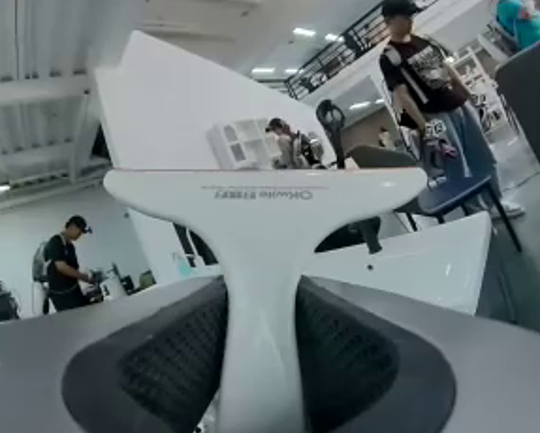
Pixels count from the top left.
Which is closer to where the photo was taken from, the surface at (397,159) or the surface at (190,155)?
It's the surface at (397,159).
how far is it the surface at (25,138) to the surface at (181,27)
That's roughly 4.63 metres.
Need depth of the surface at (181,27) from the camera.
5.65 metres, roughly.
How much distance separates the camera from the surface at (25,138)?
The surface at (25,138) sits about 2.96 metres away.
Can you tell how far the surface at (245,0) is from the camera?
Depth: 5.77 metres.
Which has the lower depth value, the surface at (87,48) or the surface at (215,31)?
The surface at (87,48), by the look of it.
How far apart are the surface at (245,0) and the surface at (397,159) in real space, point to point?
Just about 6.98 metres.
